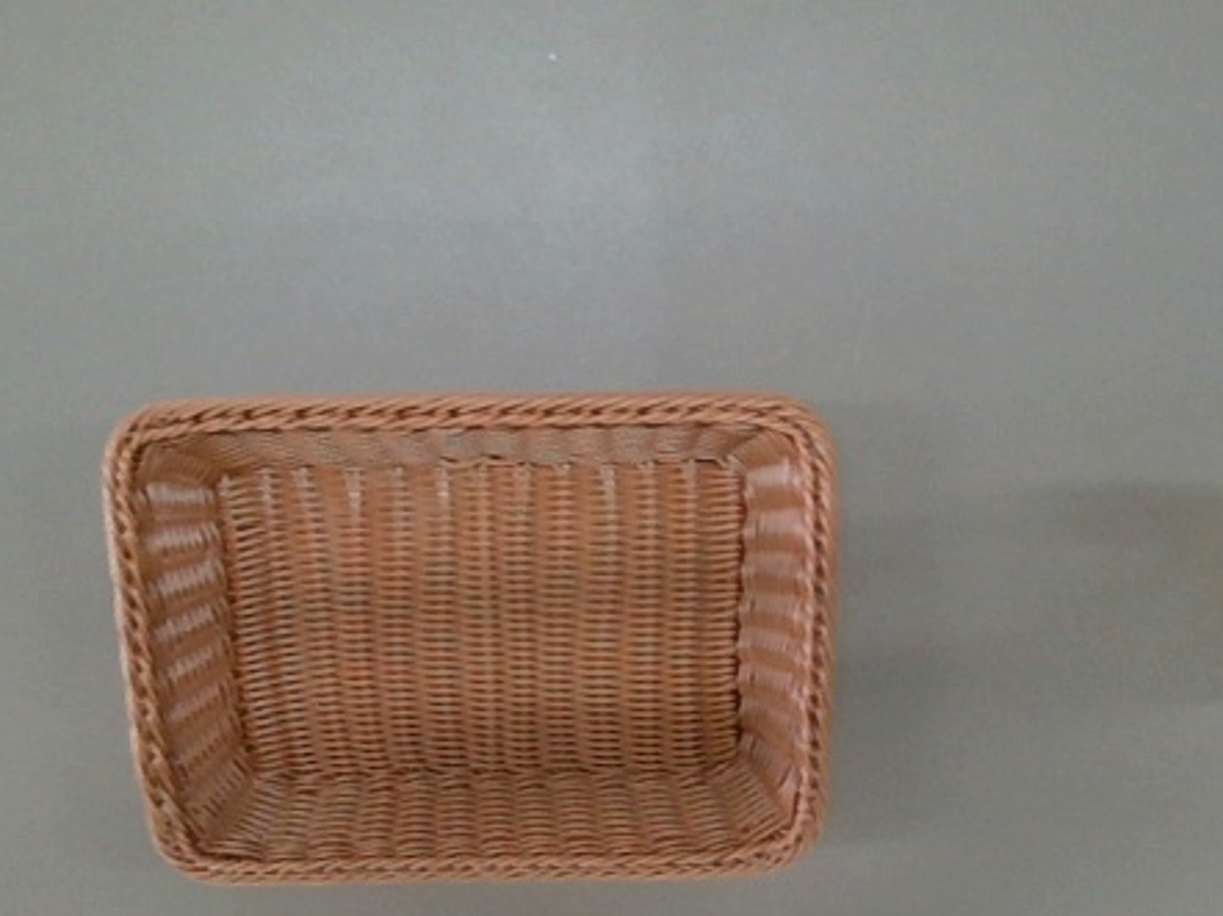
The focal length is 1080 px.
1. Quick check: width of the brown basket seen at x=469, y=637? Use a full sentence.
Edge to edge, the brown basket seen at x=469, y=637 spans 24.0 centimeters.
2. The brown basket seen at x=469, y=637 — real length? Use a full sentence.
The true length of the brown basket seen at x=469, y=637, not its pixel size, is 34.2 centimeters.
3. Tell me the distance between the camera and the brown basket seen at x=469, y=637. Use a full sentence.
The z-distance from the camera to the brown basket seen at x=469, y=637 is 57.9 centimeters.
